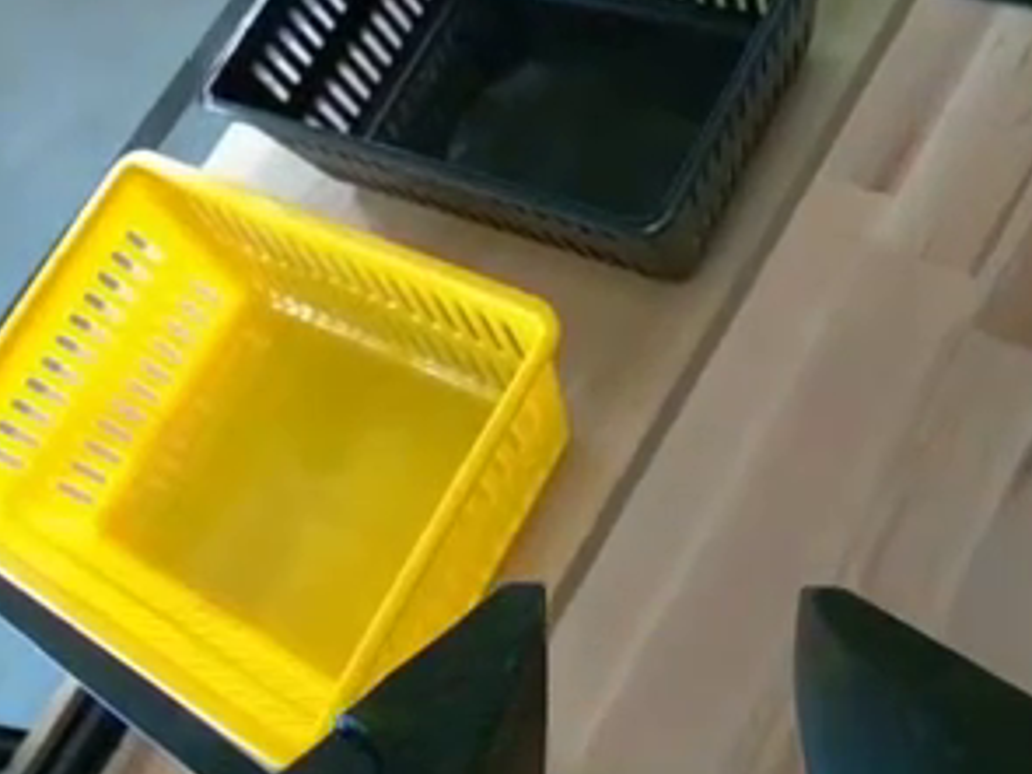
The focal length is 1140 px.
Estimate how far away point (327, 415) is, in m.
0.343
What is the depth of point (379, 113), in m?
0.387
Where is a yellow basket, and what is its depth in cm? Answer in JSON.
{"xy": [243, 450], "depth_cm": 34.7}
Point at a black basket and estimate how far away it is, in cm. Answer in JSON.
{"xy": [516, 50], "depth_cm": 38.2}
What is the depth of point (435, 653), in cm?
8.8
